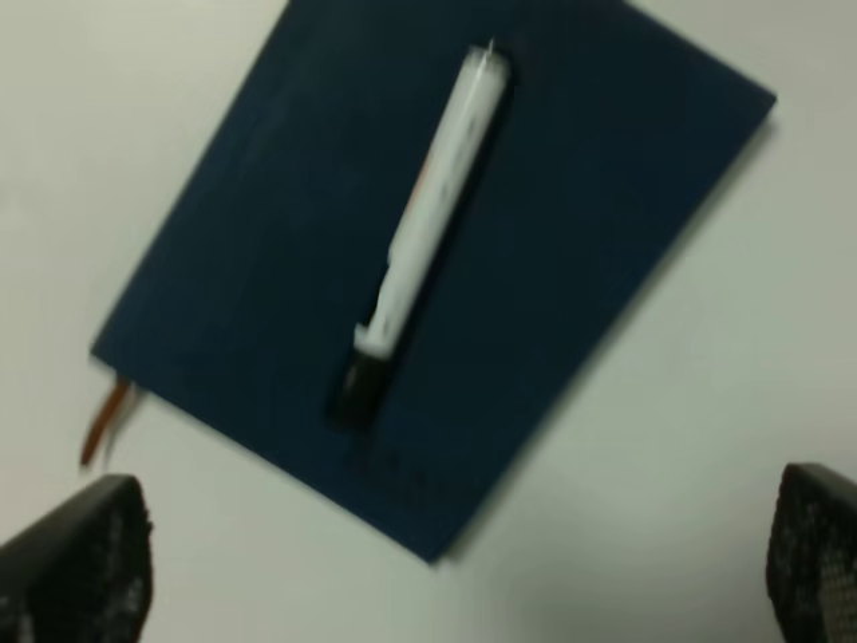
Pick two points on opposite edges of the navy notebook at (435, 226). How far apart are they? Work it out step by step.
Actual size: about 15.0 cm
Edges: (234, 104), (605, 330)
Apparent size = sqrt((605 - 234)^2 + (330 - 104)^2) = 434 px
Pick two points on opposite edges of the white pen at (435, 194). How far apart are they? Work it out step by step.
Actual size: about 12.7 cm
Edges: (355, 395), (494, 50)
Apparent size = sqrt((494 - 355)^2 + (395 - 50)^2) = 372 px
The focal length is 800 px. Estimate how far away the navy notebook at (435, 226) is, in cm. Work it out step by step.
Distance from the camera = focal length * actual size / apparent size = 800 * 15.0 / 434 = 27.6 cm
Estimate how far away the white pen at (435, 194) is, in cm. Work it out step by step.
Distance from the camera = focal length * actual size / apparent size = 800 * 12.7 / 372 = 27.3 cm
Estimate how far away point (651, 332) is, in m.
0.302
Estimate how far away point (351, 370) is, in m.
0.288
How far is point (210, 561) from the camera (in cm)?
32.8
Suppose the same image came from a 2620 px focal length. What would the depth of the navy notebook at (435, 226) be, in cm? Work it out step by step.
Distance from the camera = focal length * actual size / apparent size = 2620 * 15.0 / 434 = 90.6 cm
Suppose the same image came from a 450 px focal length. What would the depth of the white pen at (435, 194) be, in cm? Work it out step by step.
Distance from the camera = focal length * actual size / apparent size = 450 * 12.7 / 372 = 15.4 cm
